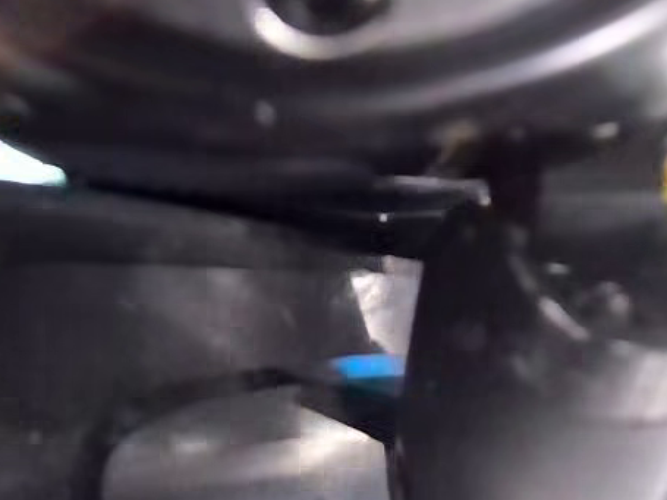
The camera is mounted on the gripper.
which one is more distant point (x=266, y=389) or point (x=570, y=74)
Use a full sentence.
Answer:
Of the two, point (x=266, y=389) and point (x=570, y=74), the farther is point (x=266, y=389).
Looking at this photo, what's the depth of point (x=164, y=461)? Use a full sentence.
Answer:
Point (x=164, y=461) has a depth from the camera of 6.1 cm.
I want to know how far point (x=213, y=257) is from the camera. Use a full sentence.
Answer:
Seen from the camera, point (x=213, y=257) lies at a depth of 6.4 cm.
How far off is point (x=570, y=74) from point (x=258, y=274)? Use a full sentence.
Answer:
The Euclidean distance from point (x=258, y=274) to point (x=570, y=74) measures 4.5 cm.
